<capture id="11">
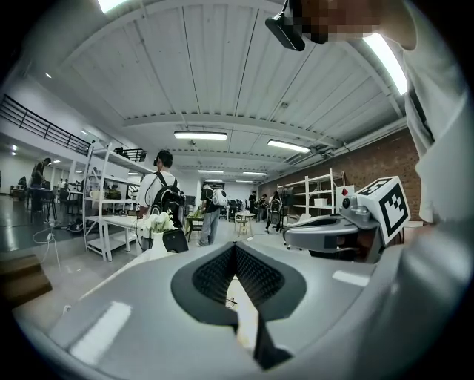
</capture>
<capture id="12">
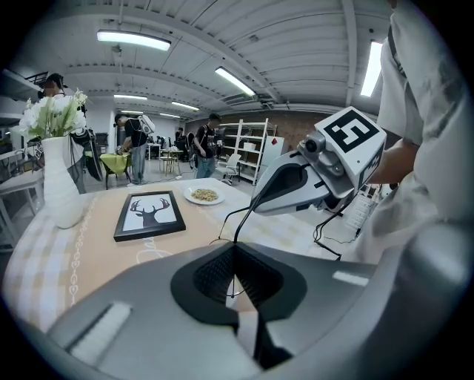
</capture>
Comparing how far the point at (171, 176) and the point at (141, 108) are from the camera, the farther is the point at (141, 108).
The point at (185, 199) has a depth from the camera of 0.4 m.
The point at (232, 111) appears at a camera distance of 4.4 m.
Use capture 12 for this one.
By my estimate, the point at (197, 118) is 5.2 m from the camera.
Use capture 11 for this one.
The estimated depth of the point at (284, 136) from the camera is 2.8 m.
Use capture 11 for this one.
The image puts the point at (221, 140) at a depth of 3.2 m.
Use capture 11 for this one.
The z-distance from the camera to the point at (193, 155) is 4.0 m.
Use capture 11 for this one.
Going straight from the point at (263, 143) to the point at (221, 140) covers 1.3 m.
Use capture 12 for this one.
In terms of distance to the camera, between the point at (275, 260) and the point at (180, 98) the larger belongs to the point at (180, 98).
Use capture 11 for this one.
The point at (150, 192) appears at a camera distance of 0.9 m.
